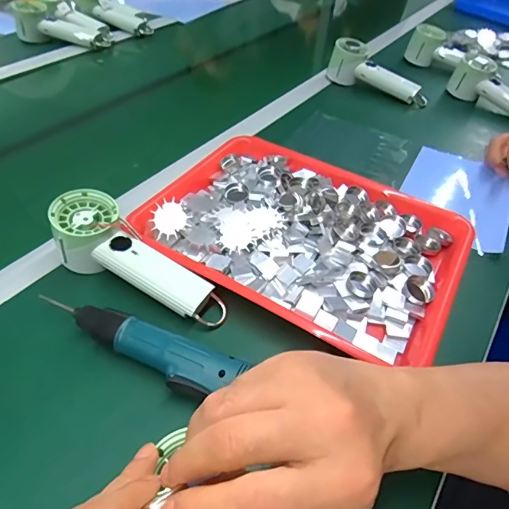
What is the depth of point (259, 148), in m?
0.451
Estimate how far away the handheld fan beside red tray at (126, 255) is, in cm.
40.8
